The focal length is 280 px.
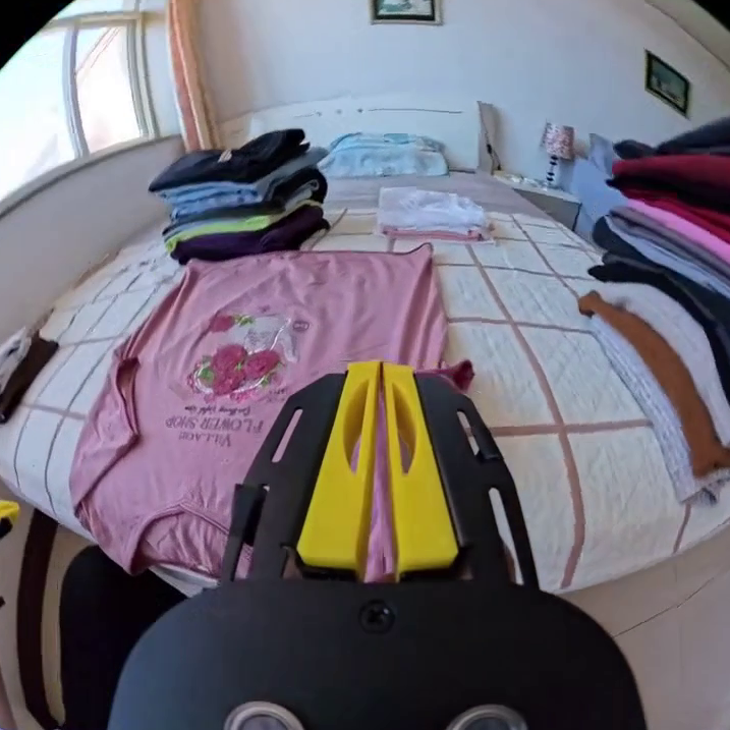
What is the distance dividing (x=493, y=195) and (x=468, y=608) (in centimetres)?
132.6

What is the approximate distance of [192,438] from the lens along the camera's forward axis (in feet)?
0.892

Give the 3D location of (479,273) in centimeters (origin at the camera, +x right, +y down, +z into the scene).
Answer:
(21.0, -17.7, 49.9)

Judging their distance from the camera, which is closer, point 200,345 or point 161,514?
point 161,514

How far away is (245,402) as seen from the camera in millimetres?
301

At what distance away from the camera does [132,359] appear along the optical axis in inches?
14.13

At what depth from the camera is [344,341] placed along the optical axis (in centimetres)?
36.2

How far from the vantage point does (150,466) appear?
25.2 centimetres

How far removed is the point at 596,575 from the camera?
0.578 feet

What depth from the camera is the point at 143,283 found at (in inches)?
23.92

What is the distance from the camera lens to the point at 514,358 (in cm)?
33.3

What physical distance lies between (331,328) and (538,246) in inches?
23.09

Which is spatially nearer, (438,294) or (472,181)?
(438,294)

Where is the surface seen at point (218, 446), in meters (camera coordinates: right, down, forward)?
(-0.152, 0.079, 0.264)

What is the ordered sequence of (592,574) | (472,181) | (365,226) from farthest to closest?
(472,181), (365,226), (592,574)

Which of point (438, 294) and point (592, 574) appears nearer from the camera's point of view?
point (592, 574)

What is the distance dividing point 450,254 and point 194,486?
587 millimetres

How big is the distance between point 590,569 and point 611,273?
1.298ft

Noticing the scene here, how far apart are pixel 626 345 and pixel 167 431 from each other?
601 millimetres

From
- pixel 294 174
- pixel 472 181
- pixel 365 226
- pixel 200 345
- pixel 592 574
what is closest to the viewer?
pixel 592 574

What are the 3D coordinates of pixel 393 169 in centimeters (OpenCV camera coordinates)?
(13.4, -105.9, 135.6)

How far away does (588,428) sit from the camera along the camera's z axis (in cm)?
25.1

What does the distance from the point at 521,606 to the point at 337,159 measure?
1799mm
